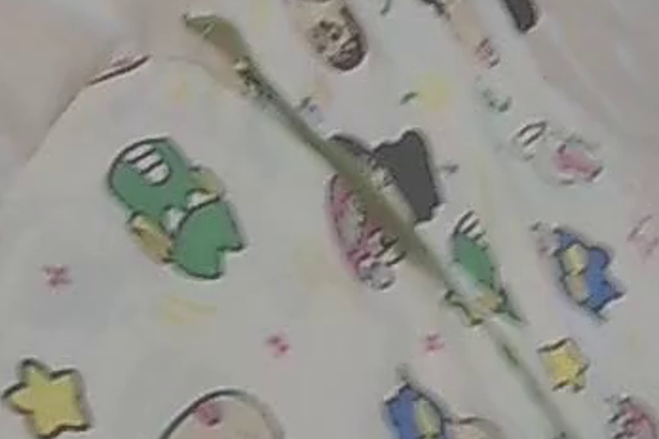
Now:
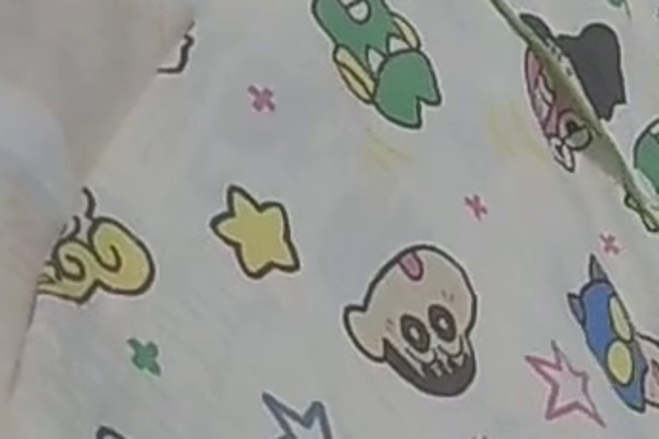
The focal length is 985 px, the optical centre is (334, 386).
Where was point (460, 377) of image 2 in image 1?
out of view
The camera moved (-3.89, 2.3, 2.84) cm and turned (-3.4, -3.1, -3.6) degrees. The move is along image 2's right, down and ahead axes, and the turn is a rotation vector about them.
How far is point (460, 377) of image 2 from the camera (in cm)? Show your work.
Match in image 1: out of view, so can't triangulate
Depth by eye: about 24.8 cm
